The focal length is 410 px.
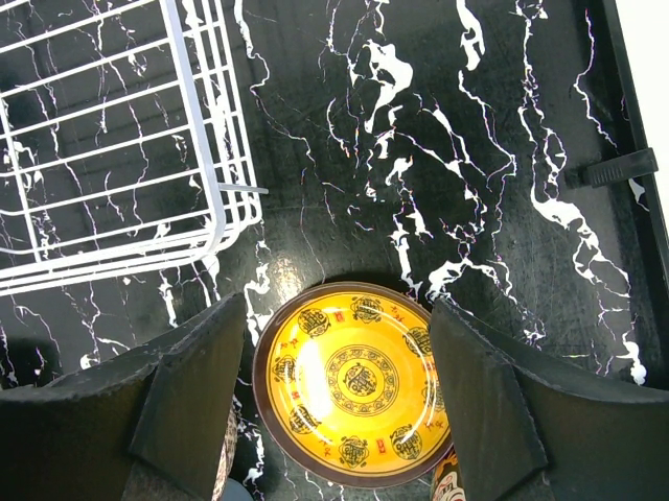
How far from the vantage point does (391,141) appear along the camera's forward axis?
27.2 centimetres

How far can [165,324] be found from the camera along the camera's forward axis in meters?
0.332

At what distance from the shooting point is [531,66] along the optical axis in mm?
247

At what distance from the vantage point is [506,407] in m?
0.081

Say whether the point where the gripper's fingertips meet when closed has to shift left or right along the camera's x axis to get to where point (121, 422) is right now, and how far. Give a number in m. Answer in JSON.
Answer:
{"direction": "left", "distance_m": 0.034}

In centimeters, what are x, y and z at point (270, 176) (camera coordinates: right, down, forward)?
(-4.9, -5.6, 29.5)

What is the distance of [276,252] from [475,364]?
0.719 feet

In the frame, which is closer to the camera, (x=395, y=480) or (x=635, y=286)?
(x=635, y=286)

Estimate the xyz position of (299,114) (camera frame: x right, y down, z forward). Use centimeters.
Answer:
(-2.7, -9.8, 28.4)

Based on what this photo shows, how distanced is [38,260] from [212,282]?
0.555 ft

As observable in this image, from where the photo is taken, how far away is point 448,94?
0.854 ft

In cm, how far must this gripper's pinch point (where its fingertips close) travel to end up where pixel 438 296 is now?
14.8

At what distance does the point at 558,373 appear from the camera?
7.9cm

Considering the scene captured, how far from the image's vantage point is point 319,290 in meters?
0.279

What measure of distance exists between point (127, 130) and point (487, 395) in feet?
1.069

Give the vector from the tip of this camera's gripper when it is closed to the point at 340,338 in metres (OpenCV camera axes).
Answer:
(0.003, 0.041, 0.146)

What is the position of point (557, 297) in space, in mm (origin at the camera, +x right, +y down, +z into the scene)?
(141, 28, 262)

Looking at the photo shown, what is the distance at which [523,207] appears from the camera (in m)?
0.259

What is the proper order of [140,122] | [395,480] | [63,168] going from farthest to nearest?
[63,168]
[140,122]
[395,480]

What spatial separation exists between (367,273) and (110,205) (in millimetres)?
216

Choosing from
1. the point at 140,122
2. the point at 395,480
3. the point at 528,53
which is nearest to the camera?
the point at 528,53

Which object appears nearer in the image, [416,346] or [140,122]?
[416,346]

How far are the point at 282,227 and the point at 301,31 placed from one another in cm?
13.4

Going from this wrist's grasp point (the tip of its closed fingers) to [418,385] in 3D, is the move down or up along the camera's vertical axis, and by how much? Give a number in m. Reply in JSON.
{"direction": "down", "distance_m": 0.072}

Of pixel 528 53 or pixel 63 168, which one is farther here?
pixel 63 168

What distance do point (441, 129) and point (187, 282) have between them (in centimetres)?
22.0

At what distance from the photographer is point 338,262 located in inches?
11.50
